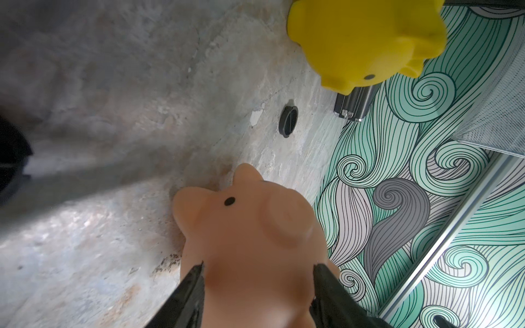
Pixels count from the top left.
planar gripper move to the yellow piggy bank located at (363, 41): Right by 7 centimetres, up by 10 centimetres
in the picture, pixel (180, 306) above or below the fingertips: Below
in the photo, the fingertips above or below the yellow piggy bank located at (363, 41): Below
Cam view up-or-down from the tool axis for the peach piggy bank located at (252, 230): Up
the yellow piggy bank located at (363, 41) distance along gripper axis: 9 centimetres
